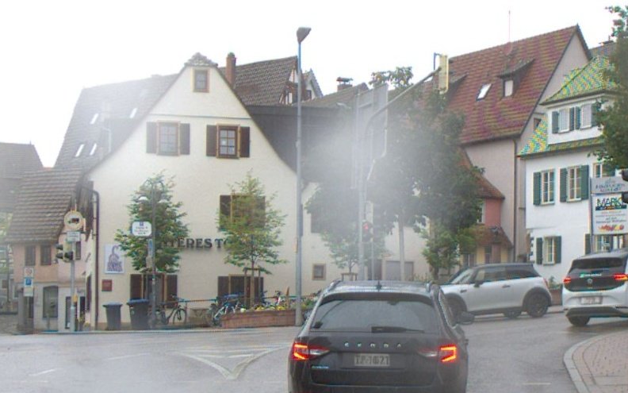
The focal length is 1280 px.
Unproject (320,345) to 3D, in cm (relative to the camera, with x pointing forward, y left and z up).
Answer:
(1170, -6, -130)

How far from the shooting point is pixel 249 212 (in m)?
52.1

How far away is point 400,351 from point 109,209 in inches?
1713

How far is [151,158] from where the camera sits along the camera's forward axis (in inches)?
2150

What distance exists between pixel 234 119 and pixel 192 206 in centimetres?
401

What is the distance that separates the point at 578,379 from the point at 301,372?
730 cm

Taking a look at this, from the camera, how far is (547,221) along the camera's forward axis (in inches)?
2625

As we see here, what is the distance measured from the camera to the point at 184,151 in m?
54.9

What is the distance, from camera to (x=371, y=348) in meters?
11.6

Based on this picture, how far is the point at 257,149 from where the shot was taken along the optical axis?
55.4 meters

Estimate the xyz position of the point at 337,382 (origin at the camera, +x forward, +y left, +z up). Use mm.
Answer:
(11586, -214, -1613)

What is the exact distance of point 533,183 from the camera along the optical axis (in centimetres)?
6790

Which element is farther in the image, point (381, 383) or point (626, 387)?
point (626, 387)

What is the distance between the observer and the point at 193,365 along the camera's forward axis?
20602 millimetres

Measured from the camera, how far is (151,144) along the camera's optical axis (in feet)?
179

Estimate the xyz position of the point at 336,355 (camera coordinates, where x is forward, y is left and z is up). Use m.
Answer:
(11.66, -0.21, -1.38)

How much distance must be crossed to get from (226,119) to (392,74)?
1436cm

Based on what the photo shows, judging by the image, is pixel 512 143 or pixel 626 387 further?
pixel 512 143

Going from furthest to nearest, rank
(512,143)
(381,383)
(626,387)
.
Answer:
(512,143)
(626,387)
(381,383)

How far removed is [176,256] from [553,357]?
115 ft

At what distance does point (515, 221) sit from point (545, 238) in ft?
30.0

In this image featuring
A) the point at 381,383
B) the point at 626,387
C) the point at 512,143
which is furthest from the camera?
the point at 512,143
